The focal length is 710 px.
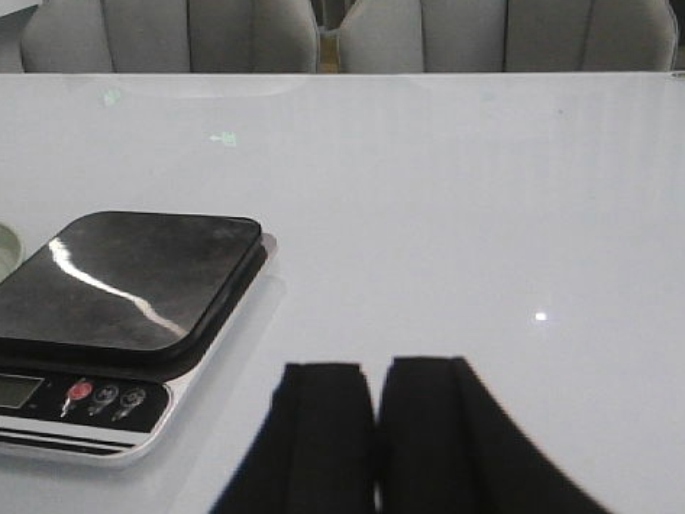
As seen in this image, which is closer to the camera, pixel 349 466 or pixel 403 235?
pixel 349 466

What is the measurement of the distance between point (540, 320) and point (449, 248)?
9.9cm

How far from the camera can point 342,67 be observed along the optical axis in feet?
3.51

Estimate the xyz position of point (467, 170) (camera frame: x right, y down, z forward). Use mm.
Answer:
(107, -75, 606)

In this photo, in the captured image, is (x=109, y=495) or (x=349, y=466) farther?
(x=109, y=495)

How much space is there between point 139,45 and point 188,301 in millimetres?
934

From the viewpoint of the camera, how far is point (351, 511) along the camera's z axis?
81 mm

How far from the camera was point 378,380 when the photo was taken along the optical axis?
385mm

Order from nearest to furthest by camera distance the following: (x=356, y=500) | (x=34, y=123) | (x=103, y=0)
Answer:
(x=356, y=500) → (x=34, y=123) → (x=103, y=0)

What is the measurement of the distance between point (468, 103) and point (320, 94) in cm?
17.6

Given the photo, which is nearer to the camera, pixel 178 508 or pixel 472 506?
pixel 472 506

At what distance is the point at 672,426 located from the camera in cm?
34.1

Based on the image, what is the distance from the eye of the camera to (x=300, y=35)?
3.489ft

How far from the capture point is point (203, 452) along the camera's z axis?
1.146 feet

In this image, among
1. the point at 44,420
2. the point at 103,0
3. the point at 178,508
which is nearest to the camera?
the point at 178,508

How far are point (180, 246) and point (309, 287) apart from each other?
8.6cm

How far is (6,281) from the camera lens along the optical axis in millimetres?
429

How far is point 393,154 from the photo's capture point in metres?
0.65

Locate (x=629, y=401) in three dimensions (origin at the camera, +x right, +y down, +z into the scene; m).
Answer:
(0.142, 0.072, 0.357)

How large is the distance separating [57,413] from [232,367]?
0.303ft

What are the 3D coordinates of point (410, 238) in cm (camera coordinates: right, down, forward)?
(4.9, -1.4, 51.3)

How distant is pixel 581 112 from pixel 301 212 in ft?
1.06

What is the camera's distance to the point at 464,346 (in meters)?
0.40
